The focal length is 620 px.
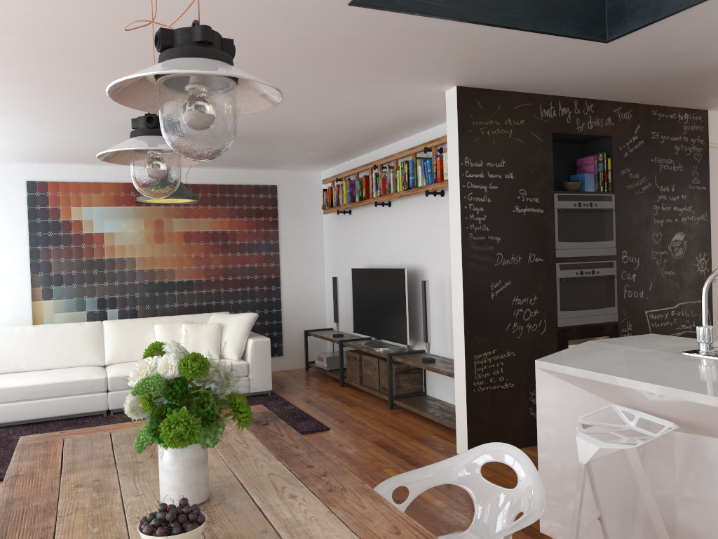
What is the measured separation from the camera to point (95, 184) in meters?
6.91

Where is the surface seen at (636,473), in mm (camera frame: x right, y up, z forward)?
(947, -696, 2124)

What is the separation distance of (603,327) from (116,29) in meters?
3.79

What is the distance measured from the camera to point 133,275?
23.2 feet

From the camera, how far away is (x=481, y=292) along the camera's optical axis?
13.9 ft

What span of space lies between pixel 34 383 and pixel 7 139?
2127 millimetres

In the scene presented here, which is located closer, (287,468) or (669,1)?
(287,468)

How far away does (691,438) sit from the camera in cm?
231

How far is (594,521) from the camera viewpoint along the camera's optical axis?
2423mm

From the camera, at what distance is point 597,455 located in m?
2.20

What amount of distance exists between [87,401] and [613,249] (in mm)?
4645

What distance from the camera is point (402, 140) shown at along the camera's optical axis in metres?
6.00

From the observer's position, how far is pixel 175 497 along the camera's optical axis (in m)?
1.64

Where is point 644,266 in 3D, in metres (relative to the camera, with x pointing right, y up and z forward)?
(2.23, 0.02, 4.87)

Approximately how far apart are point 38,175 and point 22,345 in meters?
1.93

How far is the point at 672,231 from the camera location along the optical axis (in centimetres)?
499

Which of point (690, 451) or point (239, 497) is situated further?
point (690, 451)

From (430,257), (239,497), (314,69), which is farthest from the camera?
(430,257)

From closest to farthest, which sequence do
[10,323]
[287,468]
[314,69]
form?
[287,468] < [314,69] < [10,323]

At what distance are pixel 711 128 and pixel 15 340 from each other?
21.4 feet

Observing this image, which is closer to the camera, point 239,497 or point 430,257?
point 239,497

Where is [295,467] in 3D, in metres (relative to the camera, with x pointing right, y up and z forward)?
(-0.20, -0.62, 1.95)

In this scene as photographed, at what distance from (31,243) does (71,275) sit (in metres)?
0.53
